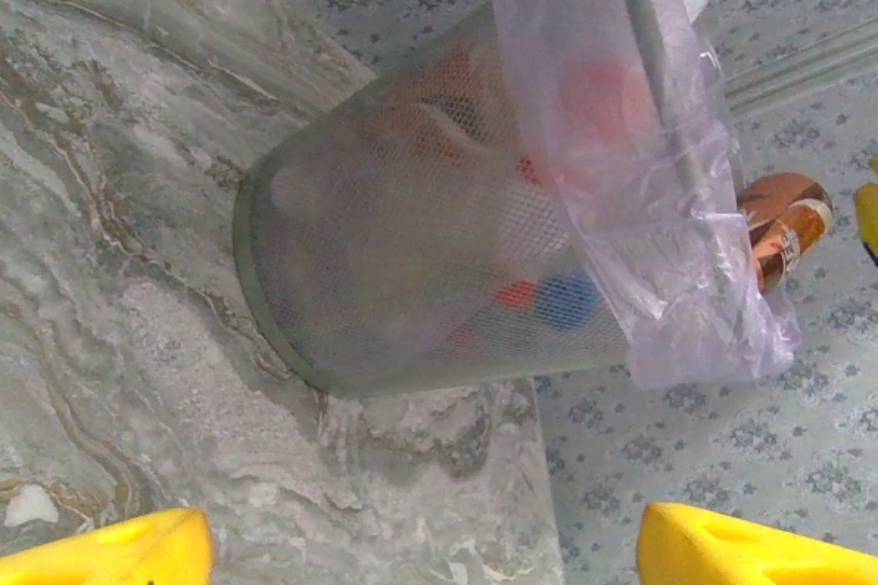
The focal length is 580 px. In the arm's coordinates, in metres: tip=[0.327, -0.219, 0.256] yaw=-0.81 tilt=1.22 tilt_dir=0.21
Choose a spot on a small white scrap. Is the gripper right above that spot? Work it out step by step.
Small white scrap: at (31, 504)
Spot straight below the gripper: left of the picture
Gap right in the picture ≈ 0.037 m
Gap up in the picture ≈ 0.034 m
Picture right, in the arm's axes = (cos(yaw), sin(yaw)) = (cos(-0.81), sin(-0.81)) = (0.689, -0.724)
Picture up, in the arm's axes = (-sin(yaw), cos(yaw)) = (0.724, 0.689)
Move = gap right · picture right + gap up · picture up = 0.037 · (0.689, -0.724) + 0.034 · (0.724, 0.689) = (0.050, -0.003) m
New position = tip + move = (0.327, -0.219) + (0.050, -0.003) = (0.377, -0.222) m
Length of the move = √(0.050² + (-0.003)²) = 0.050 m
Lined up (within 0.02 m)? 0.050 ≥ 0.02, so no
